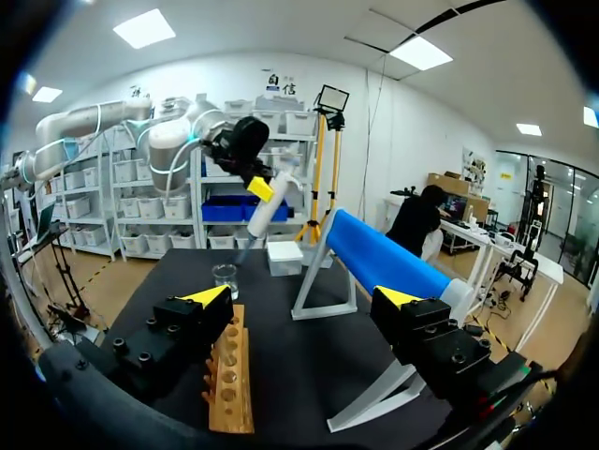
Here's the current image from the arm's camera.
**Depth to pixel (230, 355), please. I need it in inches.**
The camera is 9in from pixel (230, 355).

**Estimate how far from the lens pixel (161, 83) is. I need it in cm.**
Estimated at 164cm.

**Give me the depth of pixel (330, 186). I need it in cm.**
Maybe 247cm.

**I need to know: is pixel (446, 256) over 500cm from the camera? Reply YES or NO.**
NO

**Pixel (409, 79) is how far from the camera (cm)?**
Pixel (409, 79) sits about 213cm away.

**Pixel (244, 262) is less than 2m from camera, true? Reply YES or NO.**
YES

